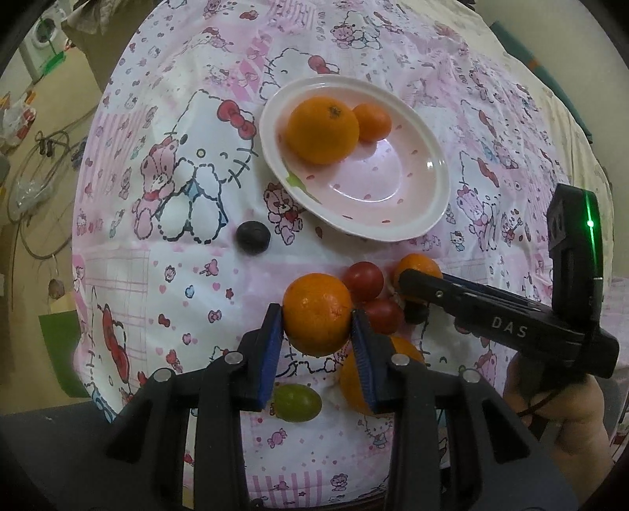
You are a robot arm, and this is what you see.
> nearer the camera? the orange seen at (317, 313) or the plate seen at (413, 220)
the orange
> What's the length of the vector from the orange seen at (317, 313) to the plate seen at (413, 220)?
around 144 mm
> Work out how far pixel (376, 54) is from the camera's viewpoint.
around 263 mm
> From this vantage point, how far off is pixel (194, 146)?
around 158 mm
> Tell me: pixel (322, 61) or pixel (249, 198), which is nearer the camera?
pixel (249, 198)
